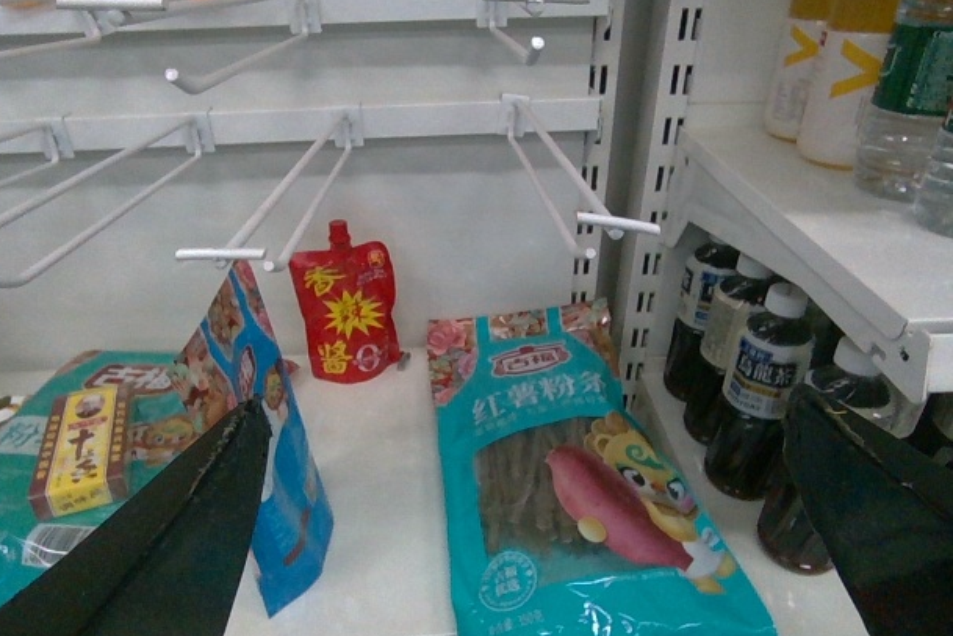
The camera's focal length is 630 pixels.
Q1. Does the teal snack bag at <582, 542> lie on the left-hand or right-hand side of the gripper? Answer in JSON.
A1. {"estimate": "right"}

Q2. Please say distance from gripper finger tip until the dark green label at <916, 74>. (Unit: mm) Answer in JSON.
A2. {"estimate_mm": 441}

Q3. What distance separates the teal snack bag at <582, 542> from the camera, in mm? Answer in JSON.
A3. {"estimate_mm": 429}

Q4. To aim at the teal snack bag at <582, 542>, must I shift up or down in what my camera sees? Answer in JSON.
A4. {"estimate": "down"}

